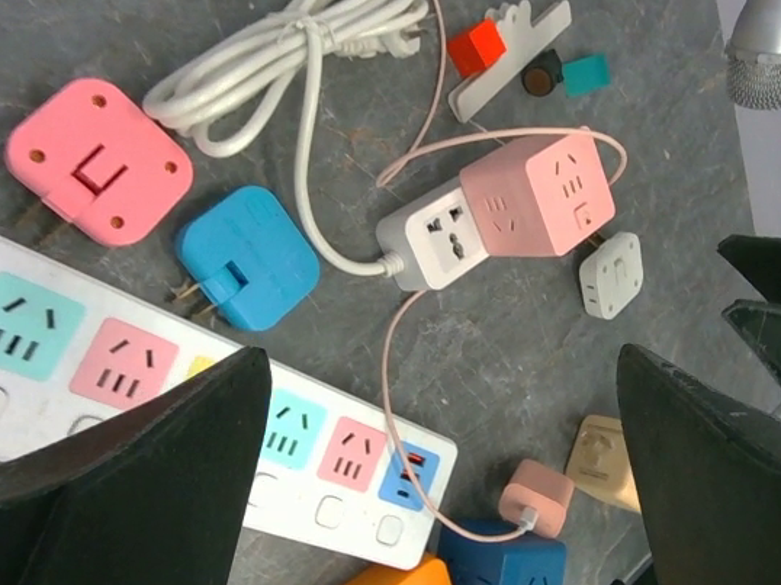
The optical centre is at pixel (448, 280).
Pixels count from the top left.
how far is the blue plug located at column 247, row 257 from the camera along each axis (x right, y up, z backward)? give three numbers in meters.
(-0.101, 0.012, -0.315)

